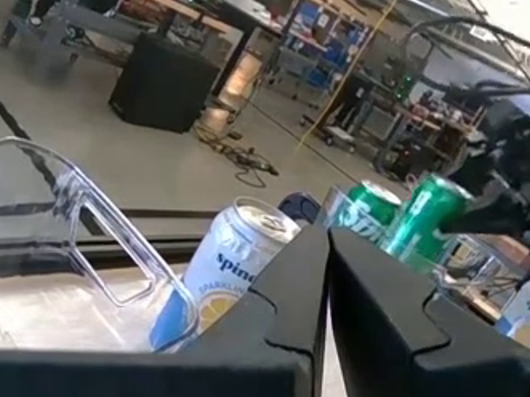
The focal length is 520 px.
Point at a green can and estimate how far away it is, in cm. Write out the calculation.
Position in the image: (417, 244)
Edge pixels: (403, 206), (455, 241)
Span in pixels = sqrt((455 - 403)^2 + (241 - 206)^2) = 63 px
Physical span: about 6.5 cm
Depth = focal length * physical span / span in pixels = 520 * 6.5 / 63 = 53.7 cm
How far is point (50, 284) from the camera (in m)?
0.372
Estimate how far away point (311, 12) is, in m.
4.631
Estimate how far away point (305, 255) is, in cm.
8.8
